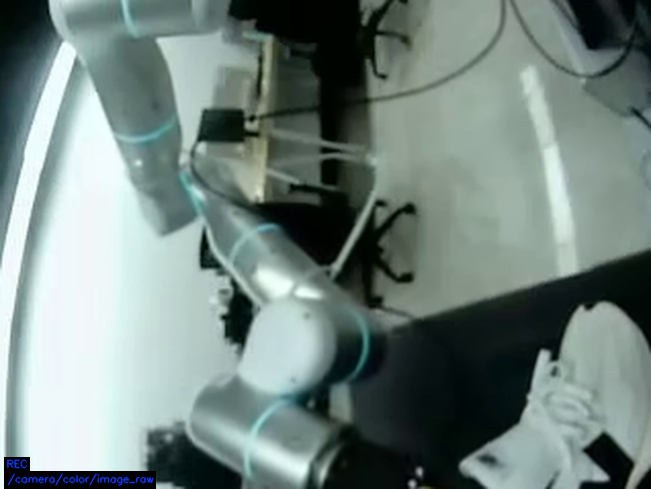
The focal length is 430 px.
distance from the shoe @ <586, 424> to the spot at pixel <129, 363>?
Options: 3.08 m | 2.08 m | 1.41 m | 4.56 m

3.08 m

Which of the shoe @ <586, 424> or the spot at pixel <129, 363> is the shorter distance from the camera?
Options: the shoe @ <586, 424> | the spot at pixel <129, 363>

the shoe @ <586, 424>

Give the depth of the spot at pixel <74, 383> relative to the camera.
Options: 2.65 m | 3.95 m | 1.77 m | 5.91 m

2.65 m

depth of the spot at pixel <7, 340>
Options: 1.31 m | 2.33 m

2.33 m

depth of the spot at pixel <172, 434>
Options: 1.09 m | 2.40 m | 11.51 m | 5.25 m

2.40 m

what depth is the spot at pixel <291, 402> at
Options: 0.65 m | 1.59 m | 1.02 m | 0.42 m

0.42 m

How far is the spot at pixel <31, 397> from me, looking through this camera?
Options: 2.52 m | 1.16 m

2.52 m

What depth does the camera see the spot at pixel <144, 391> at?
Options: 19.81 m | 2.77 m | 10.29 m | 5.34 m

2.77 m

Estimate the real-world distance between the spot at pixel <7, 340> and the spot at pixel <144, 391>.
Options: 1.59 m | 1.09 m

1.09 m

